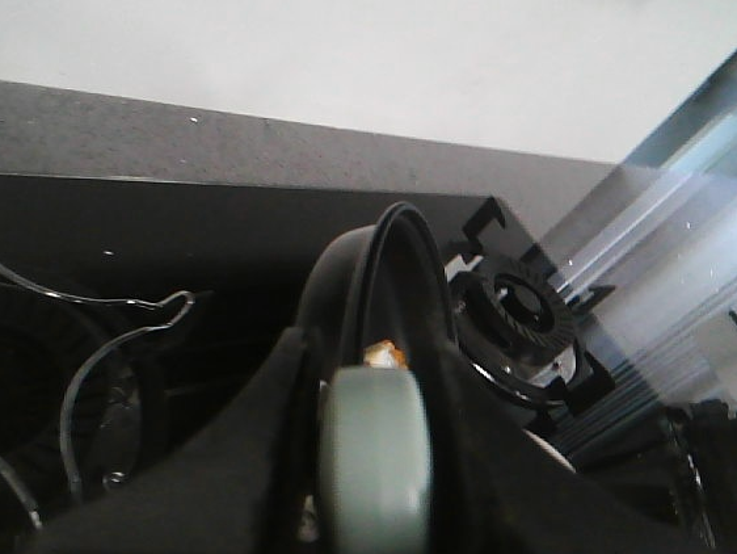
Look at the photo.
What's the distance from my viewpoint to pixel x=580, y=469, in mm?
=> 413 mm
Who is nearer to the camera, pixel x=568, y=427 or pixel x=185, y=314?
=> Pixel x=185, y=314
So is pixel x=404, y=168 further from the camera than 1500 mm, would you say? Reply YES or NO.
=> NO
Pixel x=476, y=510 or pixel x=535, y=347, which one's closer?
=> Pixel x=476, y=510
